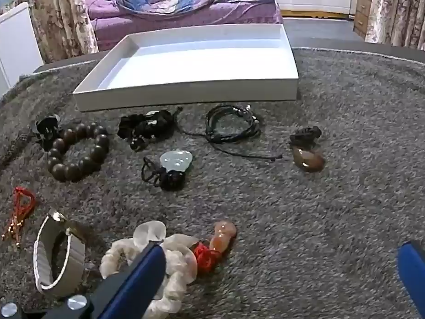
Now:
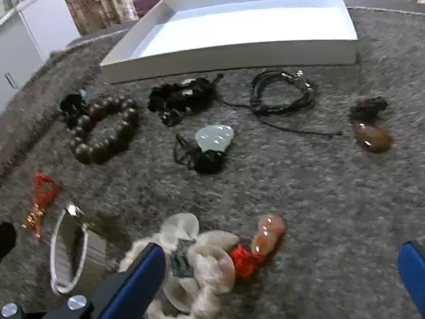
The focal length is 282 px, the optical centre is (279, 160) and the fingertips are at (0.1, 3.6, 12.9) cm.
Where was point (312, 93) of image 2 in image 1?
[258, 125]
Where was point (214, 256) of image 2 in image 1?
[180, 251]
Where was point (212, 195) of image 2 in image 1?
[176, 207]
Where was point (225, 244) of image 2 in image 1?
[188, 243]
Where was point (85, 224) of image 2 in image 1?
[68, 228]
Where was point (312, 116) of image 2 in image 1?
[257, 144]
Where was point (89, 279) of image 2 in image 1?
[70, 278]
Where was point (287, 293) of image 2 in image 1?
[241, 282]
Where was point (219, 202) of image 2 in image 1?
[182, 213]
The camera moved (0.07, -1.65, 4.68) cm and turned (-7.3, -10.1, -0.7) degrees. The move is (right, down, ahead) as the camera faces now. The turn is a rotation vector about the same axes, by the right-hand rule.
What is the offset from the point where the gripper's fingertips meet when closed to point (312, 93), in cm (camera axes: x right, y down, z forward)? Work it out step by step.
Same point in image 1: (258, 125)
Lens distortion: small
Corrected for the turn = (258, 125) rotated by (7.3, 10.1, 0.7) degrees = (309, 88)
Shift in y = 88 - 93 = -5 px, too small to triangulate
Depth ~ 27.2 cm
Right of the camera = (x - centre x) * depth / focal length = (312 - 279) * 27.2 / 282 = 3.2 cm
Down from the camera = (y - centre y) * depth / focal length = (93 - 160) * 27.2 / 282 = -6.5 cm
From the fingertips = (right, down, depth) - fingertips = (3.2, -6.5, 27.2) - (0.1, 3.6, 12.9) = (3.1, -10.1, 14.3) cm
Between the fingers? no
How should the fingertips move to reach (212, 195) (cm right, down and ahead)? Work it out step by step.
Same point in image 1: (176, 207)
Lens distortion: too large to triangulate
Depth ~ 21.0 cm
Right of the camera = (x - centre x) * depth / focal length = (212 - 279) * 21.0 / 282 = -5.0 cm
Down from the camera = (y - centre y) * depth / focal length = (195 - 160) * 21.0 / 282 = 2.6 cm
From the fingertips = (right, down, depth) - fingertips = (-5.0, 2.6, 21.0) - (0.1, 3.6, 12.9) = (-5.1, -1.0, 8.1) cm
Between the fingers? no
